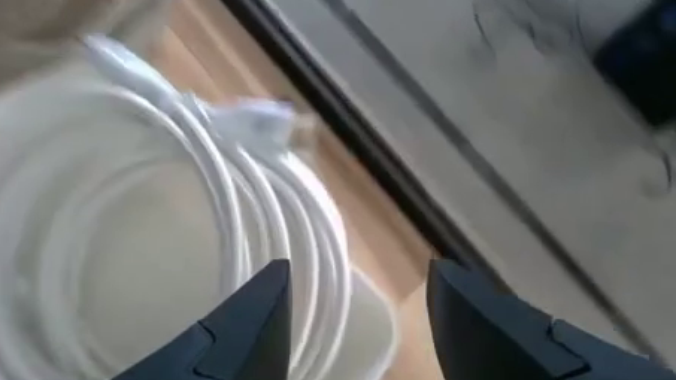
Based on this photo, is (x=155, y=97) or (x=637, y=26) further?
(x=637, y=26)

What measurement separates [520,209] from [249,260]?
1658mm

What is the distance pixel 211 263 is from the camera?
27.3 cm

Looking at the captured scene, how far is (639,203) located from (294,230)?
7.190ft

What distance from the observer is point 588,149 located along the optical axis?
2.03m

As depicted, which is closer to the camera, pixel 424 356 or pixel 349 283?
pixel 349 283

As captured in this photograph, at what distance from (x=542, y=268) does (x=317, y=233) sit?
1.60m

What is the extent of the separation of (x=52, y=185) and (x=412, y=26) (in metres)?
1.89

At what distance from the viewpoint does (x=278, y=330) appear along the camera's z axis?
81mm

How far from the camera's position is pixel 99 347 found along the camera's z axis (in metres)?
0.22

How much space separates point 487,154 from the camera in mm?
1773

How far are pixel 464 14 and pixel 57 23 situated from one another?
2.12 meters

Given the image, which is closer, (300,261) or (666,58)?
(300,261)

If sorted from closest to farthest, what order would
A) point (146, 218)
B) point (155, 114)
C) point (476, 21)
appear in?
point (155, 114) → point (146, 218) → point (476, 21)

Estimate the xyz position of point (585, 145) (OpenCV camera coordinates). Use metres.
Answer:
(1.031, -0.186, 2.044)

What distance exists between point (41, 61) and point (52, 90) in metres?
0.02

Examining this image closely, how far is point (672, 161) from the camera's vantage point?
2245mm

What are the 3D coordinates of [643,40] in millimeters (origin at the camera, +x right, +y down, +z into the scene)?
(1357, -661, 2188)

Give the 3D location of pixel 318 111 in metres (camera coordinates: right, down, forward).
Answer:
(-0.015, -0.059, 0.367)

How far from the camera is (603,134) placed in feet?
6.97

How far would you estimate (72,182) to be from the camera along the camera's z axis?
21.2 centimetres

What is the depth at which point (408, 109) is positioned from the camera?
1713mm

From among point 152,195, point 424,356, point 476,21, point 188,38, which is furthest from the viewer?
point 476,21
